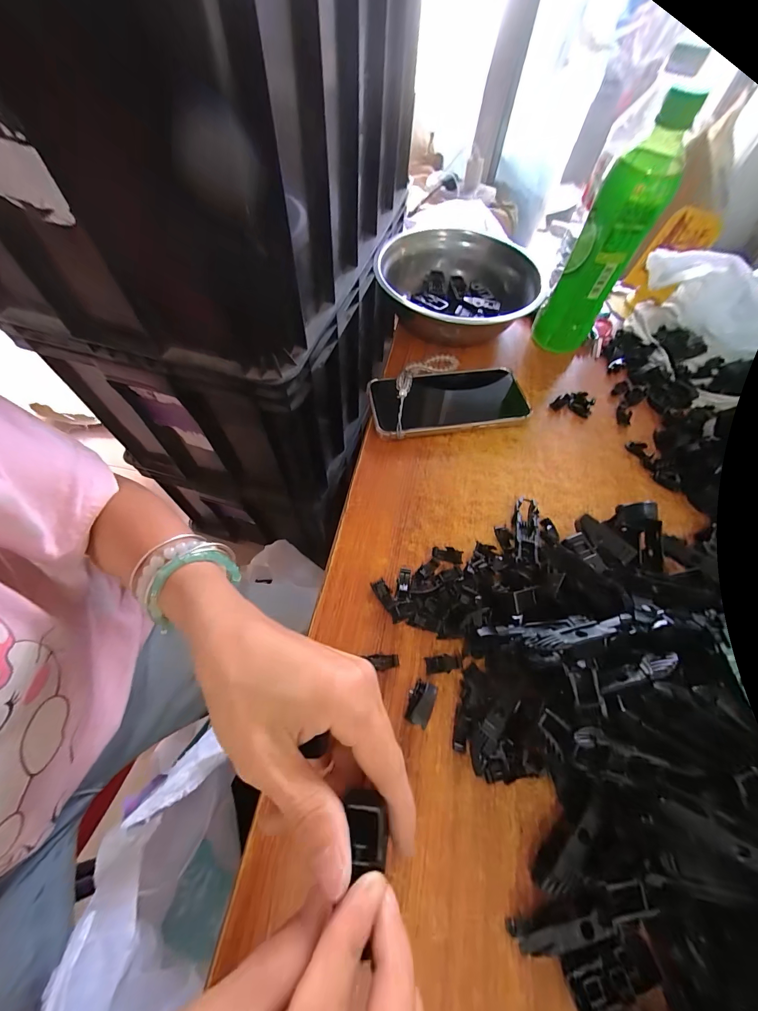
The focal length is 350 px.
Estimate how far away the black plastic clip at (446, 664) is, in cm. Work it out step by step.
Endpoints: (425, 665), (463, 661)
Physical span ≈ 2.8 cm
Span in the image = √((463 − 425)² + (665 − 661)²) = 38 px
Distance from the camera = focal length × physical span ÷ span in the image = 350 × 2.8 ÷ 38 = 25.8 cm
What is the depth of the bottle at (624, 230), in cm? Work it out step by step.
Endpoints: (700, 88), (540, 348)
Physical span ≈ 31.5 cm
Span in the image = √((700 − 540)² + (348 − 88)²) = 305 px
Distance from the camera = focal length × physical span ÷ span in the image = 350 × 31.5 ÷ 305 = 36.1 cm
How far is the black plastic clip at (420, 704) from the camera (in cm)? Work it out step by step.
Endpoints: (427, 680), (414, 725)
Physical span ≈ 3.2 cm
Span in the image = √((427 − 414)² + (725 − 680)²) = 47 px
Distance from the camera = focal length × physical span ÷ span in the image = 350 × 3.2 ÷ 47 = 23.8 cm
